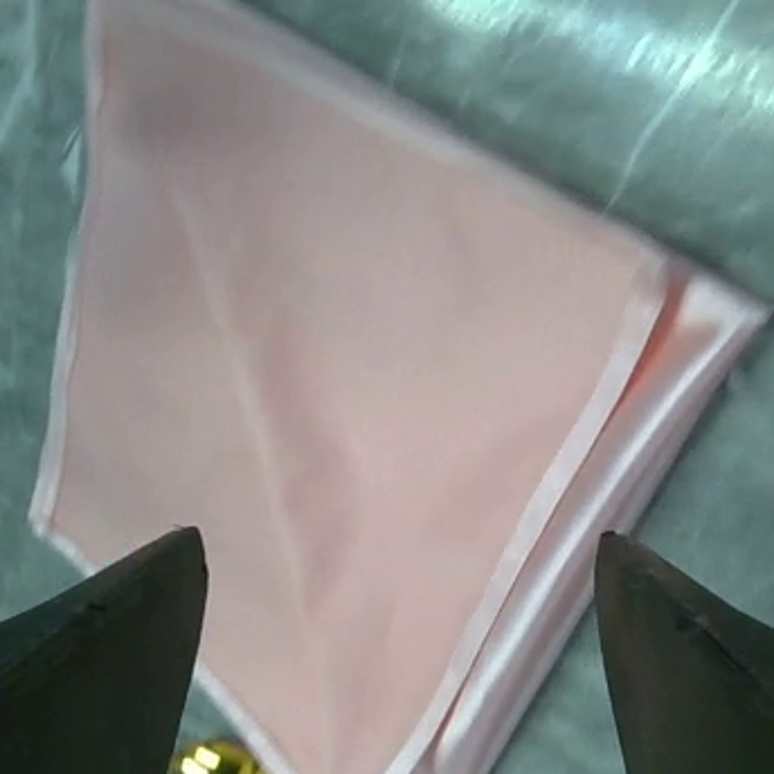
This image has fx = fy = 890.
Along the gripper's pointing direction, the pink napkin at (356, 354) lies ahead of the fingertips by 12 cm.
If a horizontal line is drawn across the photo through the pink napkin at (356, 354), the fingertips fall below it.
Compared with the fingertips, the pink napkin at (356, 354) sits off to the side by 2 cm to the left.
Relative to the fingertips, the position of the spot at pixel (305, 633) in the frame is lower.
